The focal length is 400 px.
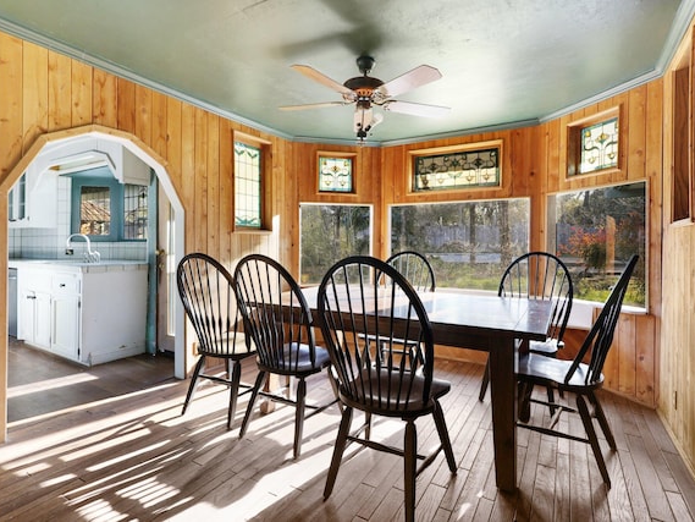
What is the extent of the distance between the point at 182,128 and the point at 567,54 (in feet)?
9.74

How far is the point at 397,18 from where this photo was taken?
2.25 metres

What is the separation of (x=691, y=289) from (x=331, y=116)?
3.11 m

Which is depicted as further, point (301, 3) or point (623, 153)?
point (623, 153)

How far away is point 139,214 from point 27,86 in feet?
7.29

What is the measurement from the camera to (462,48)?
2.59 m

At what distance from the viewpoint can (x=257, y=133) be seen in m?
4.23

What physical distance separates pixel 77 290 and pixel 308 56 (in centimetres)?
300

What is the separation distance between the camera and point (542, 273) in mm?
3904

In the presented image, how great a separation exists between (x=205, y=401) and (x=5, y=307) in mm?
1390

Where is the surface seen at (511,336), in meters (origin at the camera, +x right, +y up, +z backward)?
(0.74, -0.34, -1.83)

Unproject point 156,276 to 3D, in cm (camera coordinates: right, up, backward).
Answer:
(-202, -17, -422)

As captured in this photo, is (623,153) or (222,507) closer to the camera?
(222,507)

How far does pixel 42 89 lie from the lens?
8.16 ft

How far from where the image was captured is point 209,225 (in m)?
3.69

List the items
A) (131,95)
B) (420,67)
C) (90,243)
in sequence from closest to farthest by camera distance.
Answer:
1. (420,67)
2. (131,95)
3. (90,243)

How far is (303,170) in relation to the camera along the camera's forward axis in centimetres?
473

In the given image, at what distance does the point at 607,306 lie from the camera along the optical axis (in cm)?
186

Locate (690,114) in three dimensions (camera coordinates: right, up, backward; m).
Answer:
(1.93, 0.83, -2.30)

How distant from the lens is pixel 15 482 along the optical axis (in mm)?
1926

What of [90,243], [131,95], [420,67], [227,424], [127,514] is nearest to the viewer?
[127,514]

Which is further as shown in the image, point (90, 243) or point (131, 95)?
point (90, 243)

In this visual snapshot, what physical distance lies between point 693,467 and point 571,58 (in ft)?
8.30
